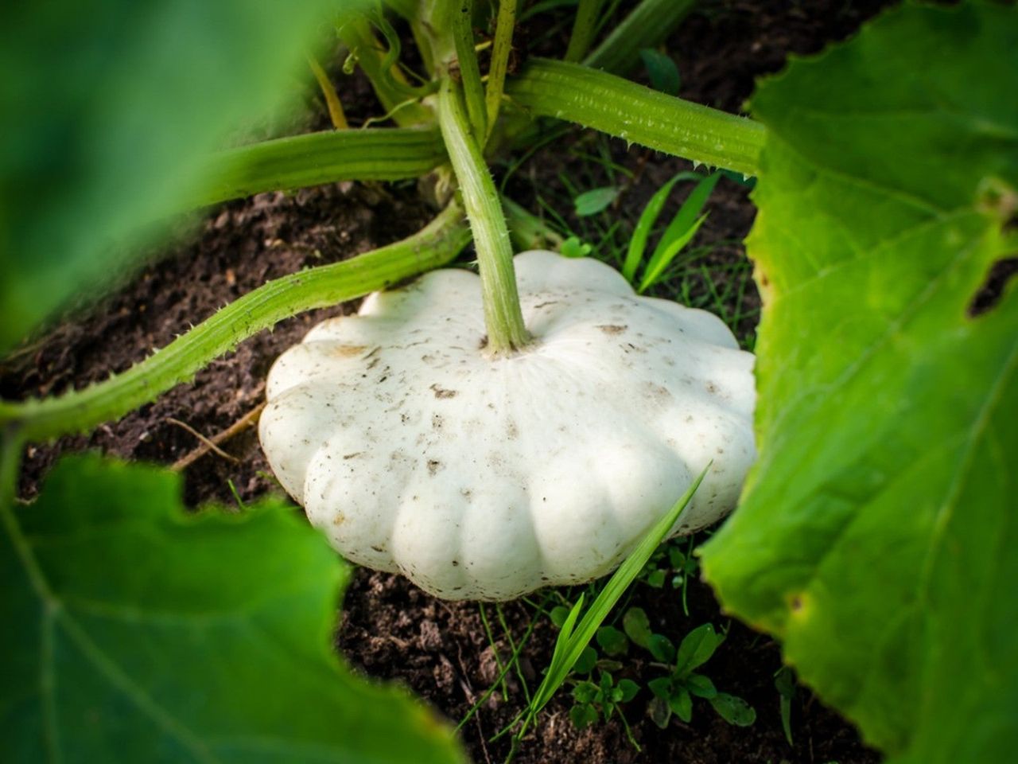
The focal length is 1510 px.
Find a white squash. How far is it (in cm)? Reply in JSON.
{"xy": [508, 430], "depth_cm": 53.8}
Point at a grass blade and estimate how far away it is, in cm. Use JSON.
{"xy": [602, 607], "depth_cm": 52.6}
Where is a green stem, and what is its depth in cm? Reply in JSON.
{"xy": [483, 226], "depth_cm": 57.0}
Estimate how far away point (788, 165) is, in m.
0.450
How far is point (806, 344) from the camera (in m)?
0.443
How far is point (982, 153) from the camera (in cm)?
41.6
